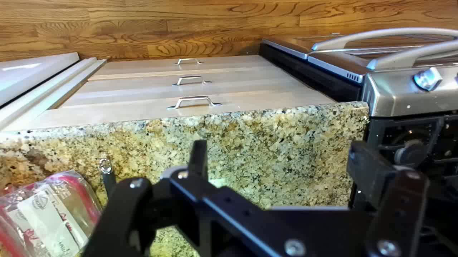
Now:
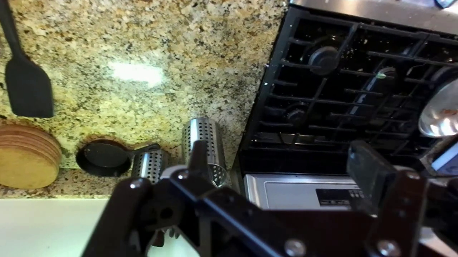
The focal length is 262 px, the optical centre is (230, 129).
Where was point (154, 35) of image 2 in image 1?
[245, 174]
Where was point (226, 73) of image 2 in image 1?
[316, 190]
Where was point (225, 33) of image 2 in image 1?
[312, 156]
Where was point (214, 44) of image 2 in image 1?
[302, 168]
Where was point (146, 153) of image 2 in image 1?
out of view
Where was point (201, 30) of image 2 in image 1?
[289, 159]
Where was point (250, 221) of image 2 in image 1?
on the gripper
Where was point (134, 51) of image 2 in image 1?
hidden
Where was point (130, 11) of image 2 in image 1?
[223, 161]
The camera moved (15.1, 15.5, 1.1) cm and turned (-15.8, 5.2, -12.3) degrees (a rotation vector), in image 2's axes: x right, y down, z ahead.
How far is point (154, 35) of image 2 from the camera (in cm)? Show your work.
In image 1: (245, 174)
Lens distortion: small
With the camera's turn undone = (245, 174) rotated by (15.8, -5.2, 12.3) degrees = (219, 101)
Shift in y = 101 - 35 = 66 px
Pixels from centre = 101 - 129 = -28 px
Depth = (focal length * move down - pixels from centre * move ahead) / shift = (262 * 15.5 - (-28) * 1.1) / 66 = (4061 - (-30.8)) / 66 = 4091.8 / 66 = 62.0 cm
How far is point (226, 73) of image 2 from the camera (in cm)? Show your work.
In image 1: (316, 190)
Lens distortion: small
With the camera's turn undone = (316, 190) rotated by (15.8, -5.2, 12.3) degrees = (282, 130)
Shift in y = 130 - 73 = 57 px
Pixels from centre = 130 - 129 = 1 px
Depth = (focal length * move down - pixels from centre * move ahead) / shift = (262 * 15.5 - 1 * 1.1) / 57 = (4061 - 1.1) / 57 = 4059.9 / 57 = 71.2 cm
